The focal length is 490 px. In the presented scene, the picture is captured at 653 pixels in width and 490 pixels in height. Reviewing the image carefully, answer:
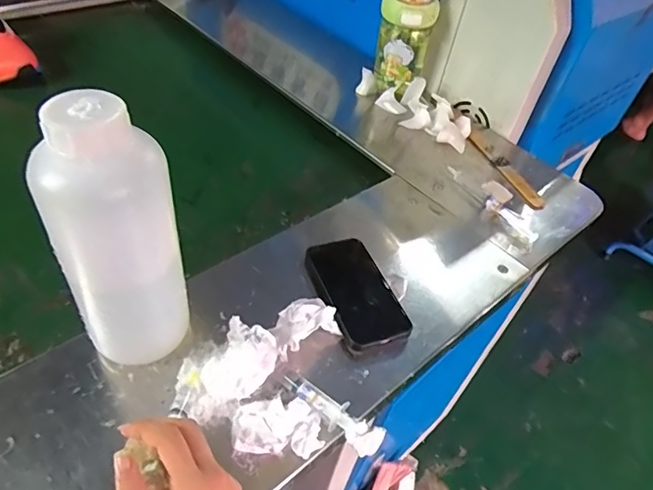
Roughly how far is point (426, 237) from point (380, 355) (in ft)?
0.621

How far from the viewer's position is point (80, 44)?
1.029m

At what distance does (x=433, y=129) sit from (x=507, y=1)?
0.217 metres

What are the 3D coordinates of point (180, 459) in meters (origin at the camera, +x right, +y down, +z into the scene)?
(-0.103, 0.152, 0.345)

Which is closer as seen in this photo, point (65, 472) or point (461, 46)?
point (65, 472)

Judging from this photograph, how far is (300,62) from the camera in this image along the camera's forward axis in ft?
3.731

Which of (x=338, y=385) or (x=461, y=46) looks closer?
(x=338, y=385)

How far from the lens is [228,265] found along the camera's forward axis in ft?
1.841

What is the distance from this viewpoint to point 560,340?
1.452 metres

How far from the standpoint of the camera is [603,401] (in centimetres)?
130.9

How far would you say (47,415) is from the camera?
0.422 m

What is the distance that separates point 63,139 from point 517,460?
1.209m

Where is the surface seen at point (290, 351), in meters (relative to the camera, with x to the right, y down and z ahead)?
(-0.036, 0.106, 0.488)

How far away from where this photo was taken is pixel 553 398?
1288 mm

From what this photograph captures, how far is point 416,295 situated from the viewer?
1.855 feet

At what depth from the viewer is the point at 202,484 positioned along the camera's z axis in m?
0.345

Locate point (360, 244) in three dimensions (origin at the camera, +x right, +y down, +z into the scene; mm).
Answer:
(42, 0, 602)

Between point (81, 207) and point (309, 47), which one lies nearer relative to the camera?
point (81, 207)

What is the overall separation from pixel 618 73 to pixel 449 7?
382 mm

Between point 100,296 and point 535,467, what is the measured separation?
1129 mm

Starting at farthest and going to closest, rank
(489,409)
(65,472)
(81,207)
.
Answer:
(489,409), (65,472), (81,207)

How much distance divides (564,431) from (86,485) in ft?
3.871

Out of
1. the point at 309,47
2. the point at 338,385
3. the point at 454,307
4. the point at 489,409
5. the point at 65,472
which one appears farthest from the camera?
the point at 489,409
